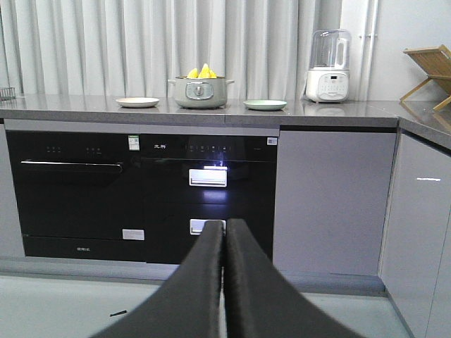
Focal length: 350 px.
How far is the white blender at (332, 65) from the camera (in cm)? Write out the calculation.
True size ≈ 20.8 cm
Edges: (309, 65), (348, 66)
Size in pixels = √((348 − 309)² + (66 − 65)²) = 39 px
Depth = focal length × true size / size in pixels = 350 × 20.8 / 39 = 186.7 cm
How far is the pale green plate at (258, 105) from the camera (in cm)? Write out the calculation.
True size ≈ 17.8 cm
Edges: (244, 105), (285, 105)
Size in pixels = 285 − 244 = 41 px
Depth = focal length × true size / size in pixels = 350 × 17.8 / 41 = 152.0 cm
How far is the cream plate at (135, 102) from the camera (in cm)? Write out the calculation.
True size ≈ 17.6 cm
Edges: (118, 102), (158, 102)
Size in pixels = 158 − 118 = 40 px
Depth = focal length × true size / size in pixels = 350 × 17.6 / 40 = 154.0 cm
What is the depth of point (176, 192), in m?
1.547
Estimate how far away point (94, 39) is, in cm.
201.3
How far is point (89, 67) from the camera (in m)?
2.050
